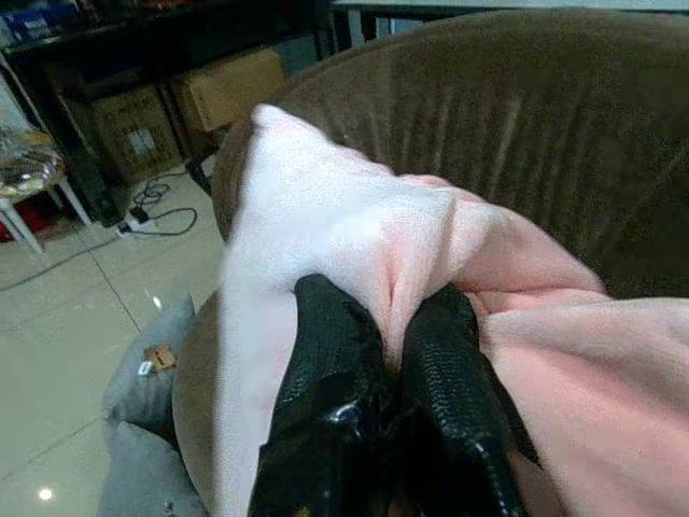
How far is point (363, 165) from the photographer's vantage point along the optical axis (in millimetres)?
170

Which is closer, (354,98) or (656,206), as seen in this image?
(656,206)

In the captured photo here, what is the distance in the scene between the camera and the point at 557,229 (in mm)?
578

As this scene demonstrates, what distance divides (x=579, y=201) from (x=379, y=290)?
561mm

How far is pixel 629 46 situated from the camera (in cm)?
52.1

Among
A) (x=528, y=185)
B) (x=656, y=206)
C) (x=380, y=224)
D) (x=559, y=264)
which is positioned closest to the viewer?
(x=380, y=224)

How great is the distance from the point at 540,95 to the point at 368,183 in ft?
1.81

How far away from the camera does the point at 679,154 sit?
45.9 cm

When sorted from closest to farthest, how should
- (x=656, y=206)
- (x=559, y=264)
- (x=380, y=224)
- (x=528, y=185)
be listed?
(x=380, y=224) < (x=559, y=264) < (x=656, y=206) < (x=528, y=185)

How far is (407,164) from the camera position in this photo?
0.71 metres

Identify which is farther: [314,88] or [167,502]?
[314,88]

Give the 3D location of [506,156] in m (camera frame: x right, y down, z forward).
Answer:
(0.229, -0.139, 0.612)

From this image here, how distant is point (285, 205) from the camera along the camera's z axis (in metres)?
0.15

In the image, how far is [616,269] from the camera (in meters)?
0.52

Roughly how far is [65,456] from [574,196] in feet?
3.79

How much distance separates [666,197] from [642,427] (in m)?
0.49

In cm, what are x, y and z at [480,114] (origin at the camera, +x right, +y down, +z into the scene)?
(19.8, -20.3, 62.8)

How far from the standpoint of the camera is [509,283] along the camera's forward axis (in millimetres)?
113

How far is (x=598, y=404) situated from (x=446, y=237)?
42 millimetres

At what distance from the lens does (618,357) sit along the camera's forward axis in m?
0.08

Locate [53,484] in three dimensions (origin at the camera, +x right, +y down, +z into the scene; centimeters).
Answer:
(-62.7, 49.3, 94.4)

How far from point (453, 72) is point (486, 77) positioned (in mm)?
50

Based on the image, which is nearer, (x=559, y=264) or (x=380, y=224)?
(x=380, y=224)
